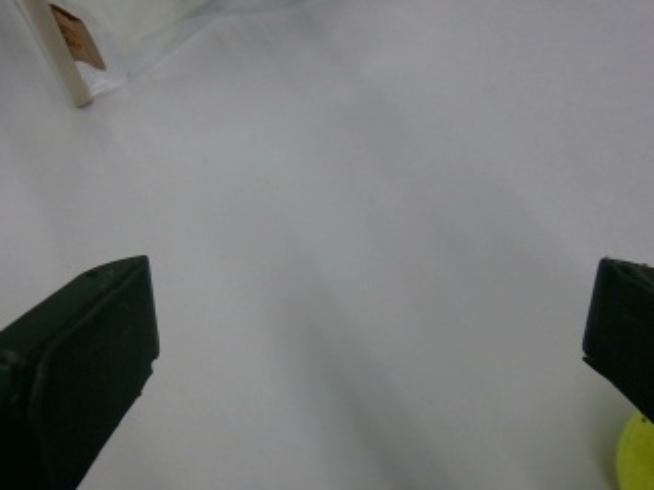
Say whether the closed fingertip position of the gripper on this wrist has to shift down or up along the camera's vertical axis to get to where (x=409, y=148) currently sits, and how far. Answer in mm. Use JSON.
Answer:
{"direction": "up", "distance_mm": 58}

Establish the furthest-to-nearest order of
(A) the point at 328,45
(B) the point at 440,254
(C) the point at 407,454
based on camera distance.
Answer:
(A) the point at 328,45
(B) the point at 440,254
(C) the point at 407,454

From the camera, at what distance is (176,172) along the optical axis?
0.234 m

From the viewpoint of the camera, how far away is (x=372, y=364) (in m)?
0.192

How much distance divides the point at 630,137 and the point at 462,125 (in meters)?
0.088

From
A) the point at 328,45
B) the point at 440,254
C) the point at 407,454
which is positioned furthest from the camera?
the point at 328,45

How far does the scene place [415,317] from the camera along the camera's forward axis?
0.652 ft

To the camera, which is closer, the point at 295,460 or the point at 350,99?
the point at 295,460

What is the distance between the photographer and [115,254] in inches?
8.56

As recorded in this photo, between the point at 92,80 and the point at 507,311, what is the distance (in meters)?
0.258

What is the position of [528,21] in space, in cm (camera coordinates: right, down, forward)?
(12.2, -13.6, 26.6)

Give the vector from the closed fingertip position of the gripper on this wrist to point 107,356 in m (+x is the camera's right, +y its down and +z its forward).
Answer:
(-0.045, 0.011, -0.041)

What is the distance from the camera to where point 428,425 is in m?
0.181

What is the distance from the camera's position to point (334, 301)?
20.4 cm

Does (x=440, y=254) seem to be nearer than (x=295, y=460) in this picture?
No

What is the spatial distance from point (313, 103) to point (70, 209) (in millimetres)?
140

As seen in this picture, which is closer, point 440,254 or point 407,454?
point 407,454

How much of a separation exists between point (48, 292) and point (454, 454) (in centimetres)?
19.6

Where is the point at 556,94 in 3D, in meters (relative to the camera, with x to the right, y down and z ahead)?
(0.128, -0.083, 0.244)

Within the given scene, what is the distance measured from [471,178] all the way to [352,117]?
0.235 feet

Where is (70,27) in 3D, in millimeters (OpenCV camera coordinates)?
(-122, -104, 211)

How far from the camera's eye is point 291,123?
0.243m

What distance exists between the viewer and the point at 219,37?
10.64 inches

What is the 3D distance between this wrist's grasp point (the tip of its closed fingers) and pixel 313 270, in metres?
0.099

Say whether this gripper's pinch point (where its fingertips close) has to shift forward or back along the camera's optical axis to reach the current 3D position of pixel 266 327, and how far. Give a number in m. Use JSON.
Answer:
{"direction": "forward", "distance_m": 0.088}

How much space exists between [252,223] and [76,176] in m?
0.100

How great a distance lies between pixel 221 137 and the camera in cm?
24.2
